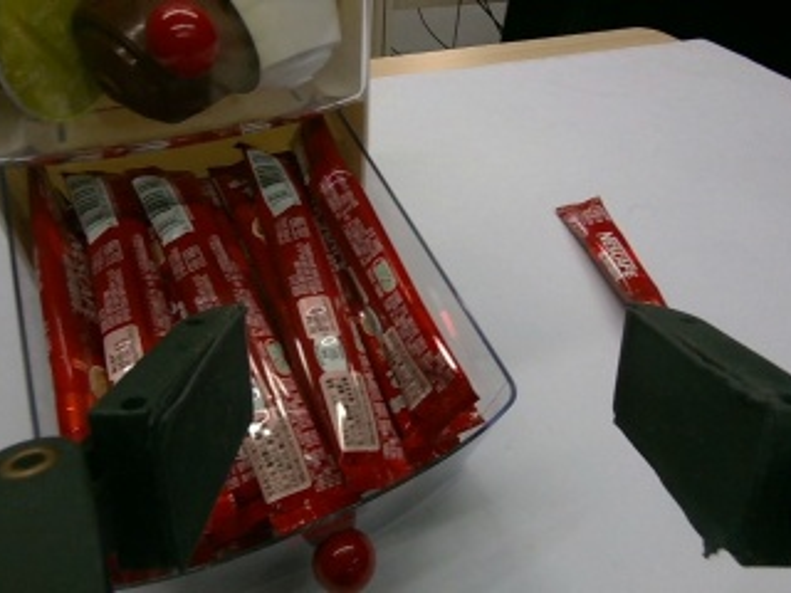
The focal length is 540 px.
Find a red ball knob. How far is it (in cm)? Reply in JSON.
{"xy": [344, 554], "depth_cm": 14.5}
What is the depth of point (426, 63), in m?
0.49
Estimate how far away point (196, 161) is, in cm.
22.4
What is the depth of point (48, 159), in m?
0.16
